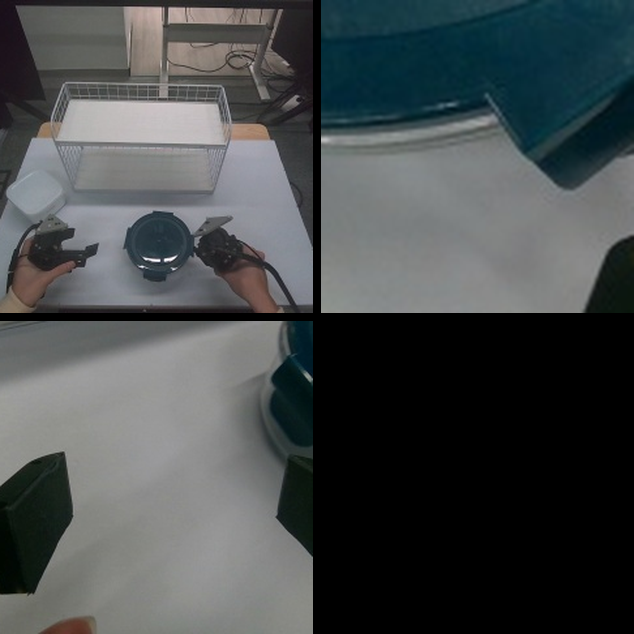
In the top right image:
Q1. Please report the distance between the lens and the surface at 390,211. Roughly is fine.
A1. The distance between the lens and the surface at 390,211 is 16cm.

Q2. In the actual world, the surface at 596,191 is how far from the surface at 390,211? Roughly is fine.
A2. Straight-line distance, the surface at 596,191 to the surface at 390,211: 4cm.

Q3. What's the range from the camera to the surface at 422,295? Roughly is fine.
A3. From the look of it, the surface at 422,295 is 16cm from the camera.

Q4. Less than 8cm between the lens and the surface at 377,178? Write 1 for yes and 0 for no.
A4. 0

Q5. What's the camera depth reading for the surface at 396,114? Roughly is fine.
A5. In this image, the depth of the surface at 396,114 is roughly 9cm.

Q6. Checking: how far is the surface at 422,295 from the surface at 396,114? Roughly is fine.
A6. The surface at 422,295 and the surface at 396,114 are 8cm apart.

